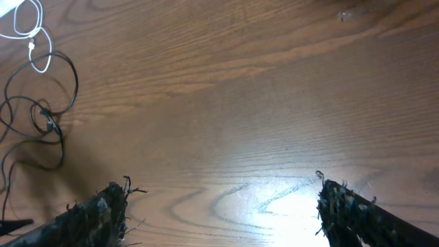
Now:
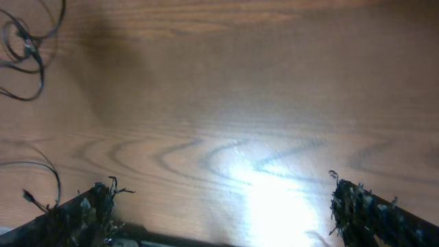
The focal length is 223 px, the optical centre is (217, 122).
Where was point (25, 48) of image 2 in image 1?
[47, 124]
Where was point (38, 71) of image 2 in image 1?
[59, 142]
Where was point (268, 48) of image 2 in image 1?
[251, 97]
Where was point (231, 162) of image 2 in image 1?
[236, 207]
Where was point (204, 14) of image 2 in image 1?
[191, 76]
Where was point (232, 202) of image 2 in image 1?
out of view
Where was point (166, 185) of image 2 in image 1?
[179, 236]
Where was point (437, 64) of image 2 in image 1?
[407, 93]
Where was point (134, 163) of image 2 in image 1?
[147, 217]
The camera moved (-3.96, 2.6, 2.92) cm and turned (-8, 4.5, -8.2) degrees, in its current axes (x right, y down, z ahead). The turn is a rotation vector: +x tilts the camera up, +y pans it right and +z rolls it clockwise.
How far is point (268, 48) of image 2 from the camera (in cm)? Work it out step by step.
Same point in image 1: (251, 97)
Lens distortion: small
With the camera's turn undone = (251, 97) rotated by (8, -4.5, 8.2) degrees = (239, 69)
Parallax in x = 239 - 268 = -29 px
Pixels from centre = 239 - 217 = 22 px
Depth = (focal length × move right - pixels from centre × move ahead) / parallax = (223 × (-3.96) - 22 × 2.92) / (-29) = (-883.08 - 64.24) / (-29) = -947.32 / (-29) = 32.7 cm
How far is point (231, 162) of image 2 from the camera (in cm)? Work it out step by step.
Same point in image 1: (236, 207)
Lens distortion: small
With the camera's turn undone = (236, 207) rotated by (8, -4.5, 8.2) degrees = (208, 173)
Parallax in x = 208 - 231 = -23 px
Pixels from centre = 208 - 217 = -9 px
Depth = (focal length × move right - pixels from centre × move ahead) / parallax = (223 × (-3.96) - (-9) × 2.92) / (-23) = (-883.08 - (-26.28)) / (-23) = -856.8 / (-23) = 37.3 cm
